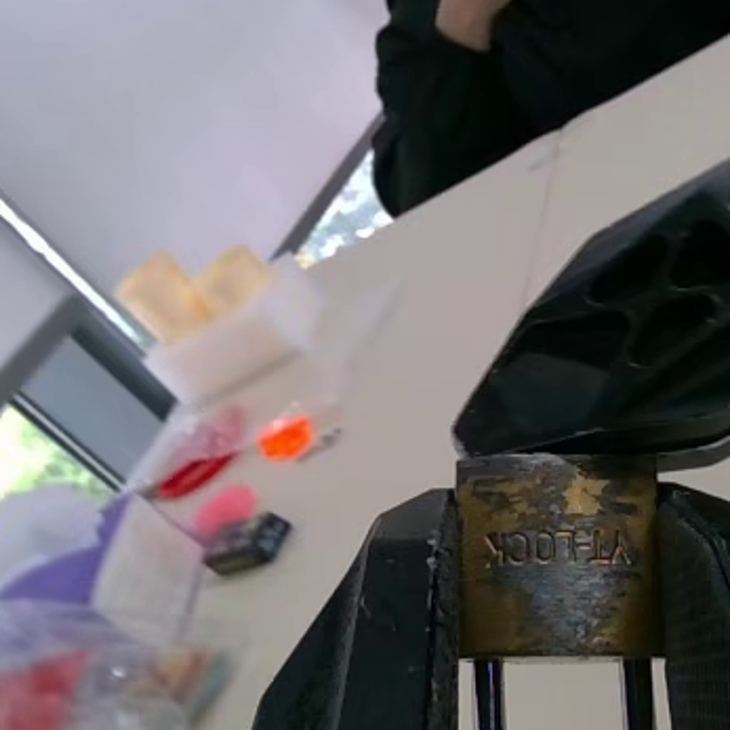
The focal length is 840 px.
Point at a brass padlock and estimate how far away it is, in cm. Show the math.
Pixel: (556, 529)
Opposite edges: (556, 456), (561, 657)
Size in pixels = √((561 − 556)² + (657 − 456)²) = 201 px
Actual size ≈ 2.2 cm
Distance = focal length × actual size / size in pixels = 840 × 2.2 / 201 = 9.2 cm
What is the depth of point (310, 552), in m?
0.407
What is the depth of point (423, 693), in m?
0.062
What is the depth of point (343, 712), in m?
0.061
